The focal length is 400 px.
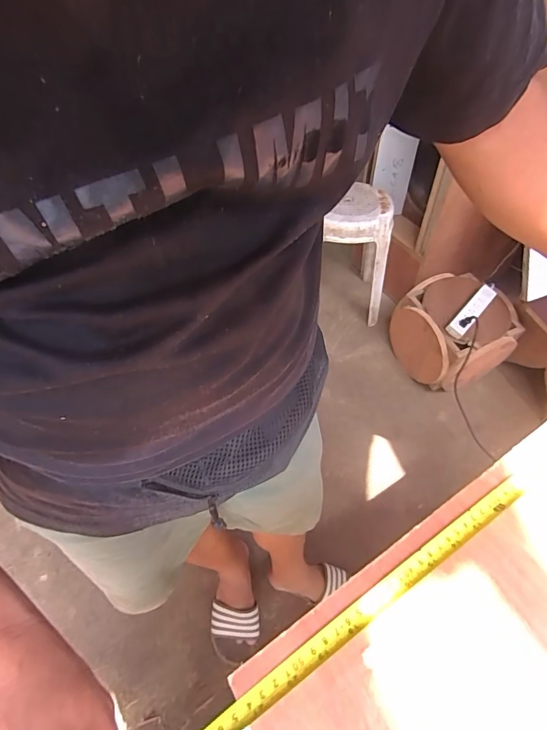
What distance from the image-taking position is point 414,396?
55.87 inches

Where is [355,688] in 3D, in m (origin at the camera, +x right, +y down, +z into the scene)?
(0.053, 0.208, 0.267)

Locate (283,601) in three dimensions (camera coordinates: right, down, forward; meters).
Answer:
(0.028, 0.619, 1.083)

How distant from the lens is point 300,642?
0.28m

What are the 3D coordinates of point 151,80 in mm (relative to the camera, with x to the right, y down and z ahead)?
(-48, -112, 157)

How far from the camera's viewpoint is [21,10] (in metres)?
0.13

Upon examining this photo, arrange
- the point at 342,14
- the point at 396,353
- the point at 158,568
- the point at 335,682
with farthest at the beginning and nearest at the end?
the point at 396,353 → the point at 158,568 → the point at 335,682 → the point at 342,14

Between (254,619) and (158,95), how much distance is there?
1.15 meters

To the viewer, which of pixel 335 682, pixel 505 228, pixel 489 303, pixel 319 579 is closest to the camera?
pixel 335 682

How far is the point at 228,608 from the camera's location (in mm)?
999

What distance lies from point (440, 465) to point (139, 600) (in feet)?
3.24

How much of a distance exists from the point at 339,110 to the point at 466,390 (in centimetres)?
142.5

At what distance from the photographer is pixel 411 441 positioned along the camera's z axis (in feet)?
4.32

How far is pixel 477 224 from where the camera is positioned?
1547mm

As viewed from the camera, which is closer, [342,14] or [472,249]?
[342,14]

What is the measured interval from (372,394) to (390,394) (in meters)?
0.07

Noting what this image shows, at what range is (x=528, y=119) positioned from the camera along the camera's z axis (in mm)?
330

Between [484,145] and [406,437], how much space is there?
108.5 centimetres

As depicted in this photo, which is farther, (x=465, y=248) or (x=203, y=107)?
(x=465, y=248)

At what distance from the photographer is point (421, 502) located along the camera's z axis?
1221 millimetres

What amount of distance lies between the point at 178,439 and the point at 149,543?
31.2 centimetres

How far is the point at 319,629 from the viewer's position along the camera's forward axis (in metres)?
0.29

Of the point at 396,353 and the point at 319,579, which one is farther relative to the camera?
the point at 396,353
